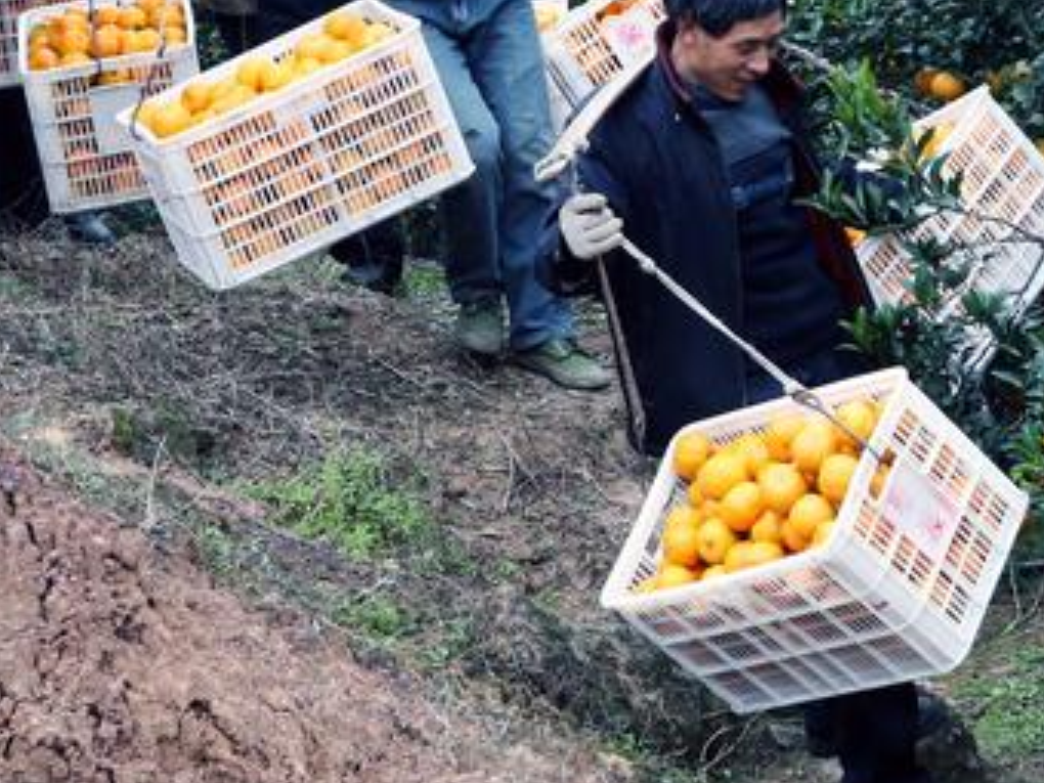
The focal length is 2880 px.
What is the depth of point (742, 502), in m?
4.93
